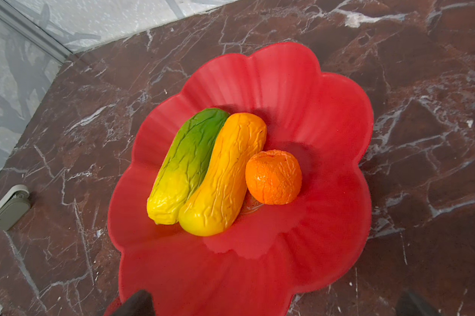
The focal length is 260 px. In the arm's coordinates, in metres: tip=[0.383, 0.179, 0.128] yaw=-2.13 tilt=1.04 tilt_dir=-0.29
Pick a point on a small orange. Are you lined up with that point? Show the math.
Small orange: at (272, 178)
Where the gripper would land if lowered straight down: (335, 305)
Gap right in the image ≈ -0.030 m
Gap up in the image ≈ 0.083 m
Image right, in the arm's axes = (cos(yaw), sin(yaw)) = (cos(-2.13), sin(-2.13)) = (-0.531, -0.848)
Image up, in the arm's axes = (-sin(yaw), cos(yaw)) = (0.848, -0.531)
Move = gap right × image right + gap up × image up = -0.030 × (-0.531, -0.848) + 0.083 × (0.848, -0.531) = (0.086, -0.019) m
New position = tip + move = (0.383, 0.179) + (0.086, -0.019) = (0.469, 0.160) m
Length of the move = √(0.086² + (-0.019)²) = 0.088 m
Lined up (within 0.02 m)? 0.088 ≥ 0.02, so no
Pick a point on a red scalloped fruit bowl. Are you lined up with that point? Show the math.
Red scalloped fruit bowl: at (310, 93)
Where the gripper would land if lowered straight down: (335, 305)
Gap right in the image ≈ 0.007 m, ignoring height (the point only appears left of the landing spot because of the viewpoint)
Gap up in the image ≈ 0.161 m
Image right, in the arm's axes = (cos(yaw), sin(yaw)) = (cos(-2.13), sin(-2.13)) = (-0.531, -0.848)
Image up, in the arm's axes = (-sin(yaw), cos(yaw)) = (0.848, -0.531)
Move = gap right × image right + gap up × image up = 0.007 × (-0.531, -0.848) + 0.161 × (0.848, -0.531) = (0.133, -0.091) m
New position = tip + move = (0.383, 0.179) + (0.133, -0.091) = (0.516, 0.088) m
Length of the move = √(0.133² + (-0.091)²) = 0.161 m
Lined up (within 0.02 m)? 0.161 ≥ 0.02, so no
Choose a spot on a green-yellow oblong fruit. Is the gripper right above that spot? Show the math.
Green-yellow oblong fruit: at (189, 159)
Where the gripper would land if lowered straight down: (335, 305)
Gap right in the image ≈ -0.115 m
Gap up in the image ≈ 0.118 m
Image right, in the arm's axes = (cos(yaw), sin(yaw)) = (cos(-2.13), sin(-2.13)) = (-0.531, -0.848)
Image up, in the arm's axes = (-sin(yaw), cos(yaw)) = (0.848, -0.531)
Move = gap right × image right + gap up × image up = -0.115 × (-0.531, -0.848) + 0.118 × (0.848, -0.531) = (0.161, 0.035) m
New position = tip + move = (0.383, 0.179) + (0.161, 0.035) = (0.544, 0.214) m
Length of the move = √(0.161² + 0.035²) = 0.165 m
Lined up (within 0.02 m)? 0.165 ≥ 0.02, so no
